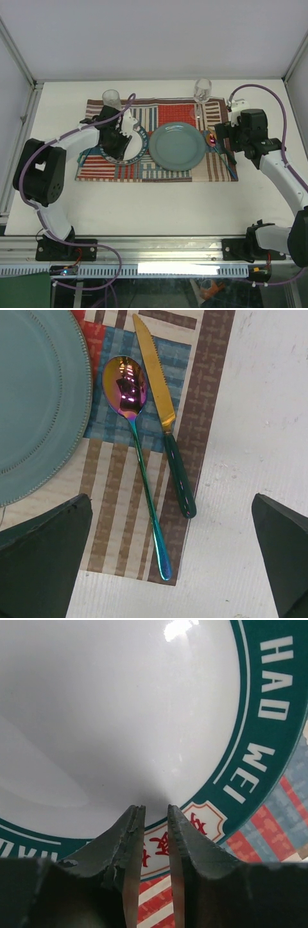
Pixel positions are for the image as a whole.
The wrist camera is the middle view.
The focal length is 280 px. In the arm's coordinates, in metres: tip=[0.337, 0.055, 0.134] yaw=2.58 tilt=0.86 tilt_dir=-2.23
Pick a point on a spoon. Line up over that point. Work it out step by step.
Spoon: pixel (123, 387)
Spot straight below the gripper: (160, 481)
Gap right in the picture ≈ -0.033 m
Gap up in the picture ≈ 0.084 m
Picture right, in the arm's axes = (cos(yaw), sin(yaw)) = (cos(2.58), sin(2.58)) = (-0.846, 0.533)
Picture up, in the arm's axes = (-sin(yaw), cos(yaw)) = (-0.533, -0.846)
Move = gap right · picture right + gap up · picture up = -0.033 · (-0.846, 0.533) + 0.084 · (-0.533, -0.846) = (-0.017, -0.089) m
New position = tip + move = (0.337, 0.055) + (-0.017, -0.089) = (0.320, -0.034) m
Length of the move = √((-0.017)² + (-0.089)²) = 0.091 m
Lined up before the move (within 0.02 m)? 0.091 ≥ 0.02, so no
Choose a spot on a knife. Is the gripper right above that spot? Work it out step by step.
Knife: pixel (155, 374)
Spot straight below the gripper: (160, 481)
Gap right in the picture ≈ -0.005 m
Gap up in the picture ≈ 0.101 m
Picture right, in the arm's axes = (cos(yaw), sin(yaw)) = (cos(2.58), sin(2.58)) = (-0.846, 0.533)
Picture up, in the arm's axes = (-sin(yaw), cos(yaw)) = (-0.533, -0.846)
Move = gap right · picture right + gap up · picture up = -0.005 · (-0.846, 0.533) + 0.101 · (-0.533, -0.846) = (-0.050, -0.088) m
New position = tip + move = (0.337, 0.055) + (-0.050, -0.088) = (0.287, -0.033) m
Length of the move = √((-0.050)² + (-0.088)²) = 0.101 m
Lined up (within 0.02 m)? 0.101 ≥ 0.02, so no
